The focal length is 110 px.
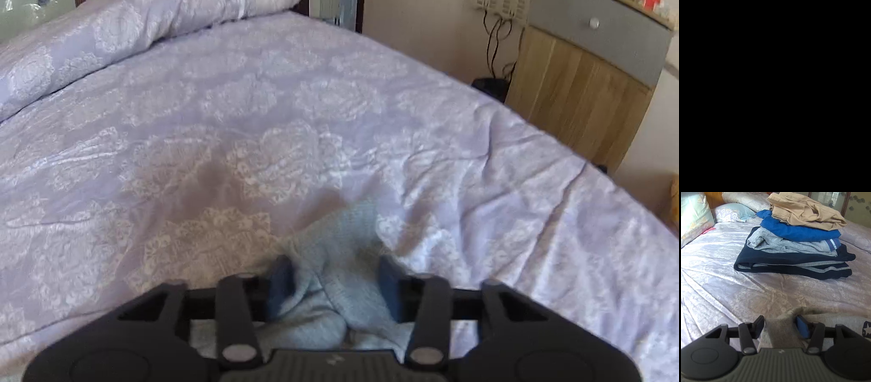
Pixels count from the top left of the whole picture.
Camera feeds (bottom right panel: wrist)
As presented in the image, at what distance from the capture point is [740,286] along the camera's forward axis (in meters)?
0.216

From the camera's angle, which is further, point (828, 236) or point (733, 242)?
point (733, 242)

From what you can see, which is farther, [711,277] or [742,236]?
[742,236]

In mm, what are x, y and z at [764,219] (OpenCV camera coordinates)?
(-29, -160, 223)

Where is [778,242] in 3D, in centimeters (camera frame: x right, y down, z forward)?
(0.6, -11.1, 25.5)

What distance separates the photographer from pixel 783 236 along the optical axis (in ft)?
0.792

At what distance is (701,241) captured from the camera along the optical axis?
36.8cm

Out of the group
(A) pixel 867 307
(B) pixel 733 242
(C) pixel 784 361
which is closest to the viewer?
(C) pixel 784 361

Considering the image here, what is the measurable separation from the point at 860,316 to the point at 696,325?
1.112 feet

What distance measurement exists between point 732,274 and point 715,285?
0.049m

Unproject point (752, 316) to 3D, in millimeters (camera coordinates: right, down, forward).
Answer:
(-39, 49, 175)

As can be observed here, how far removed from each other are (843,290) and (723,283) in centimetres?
28.6

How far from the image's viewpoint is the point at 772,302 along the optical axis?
19.8cm

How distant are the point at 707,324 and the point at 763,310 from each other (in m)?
0.103

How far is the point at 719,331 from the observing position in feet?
0.274

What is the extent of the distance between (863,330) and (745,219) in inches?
29.37

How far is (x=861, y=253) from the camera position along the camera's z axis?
0.473 metres

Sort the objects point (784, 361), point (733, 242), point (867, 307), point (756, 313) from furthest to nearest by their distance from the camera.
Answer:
point (733, 242)
point (867, 307)
point (756, 313)
point (784, 361)

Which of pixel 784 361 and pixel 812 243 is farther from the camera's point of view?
pixel 812 243

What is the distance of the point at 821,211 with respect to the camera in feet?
0.600

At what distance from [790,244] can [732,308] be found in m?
0.199

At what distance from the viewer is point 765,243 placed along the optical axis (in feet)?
0.828

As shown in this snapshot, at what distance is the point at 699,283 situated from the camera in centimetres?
21.4
